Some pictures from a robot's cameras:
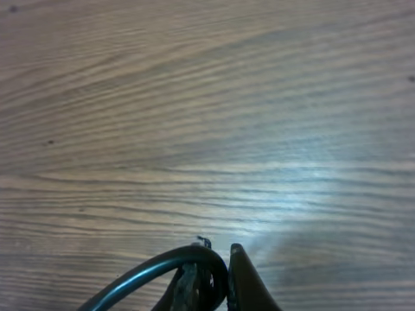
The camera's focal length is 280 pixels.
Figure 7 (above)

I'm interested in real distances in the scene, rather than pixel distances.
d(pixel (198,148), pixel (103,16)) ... 193 millimeters
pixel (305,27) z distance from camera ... 232 millimeters
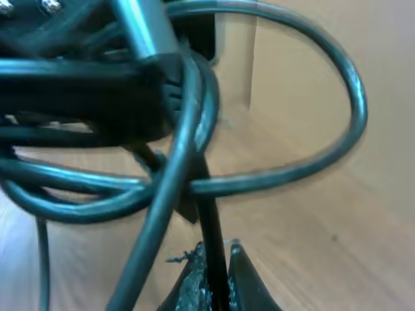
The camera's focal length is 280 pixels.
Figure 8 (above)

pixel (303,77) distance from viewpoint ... 709 millimeters
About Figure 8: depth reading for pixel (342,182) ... 579 millimeters
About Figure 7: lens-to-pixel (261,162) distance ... 215 millimeters
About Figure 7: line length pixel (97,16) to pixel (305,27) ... 221 millimeters
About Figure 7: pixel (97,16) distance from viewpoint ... 311 millimeters
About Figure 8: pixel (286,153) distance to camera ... 697 millimeters
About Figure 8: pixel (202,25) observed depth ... 161 millimeters
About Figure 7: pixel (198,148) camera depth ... 234 millimeters
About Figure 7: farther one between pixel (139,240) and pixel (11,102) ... pixel (11,102)
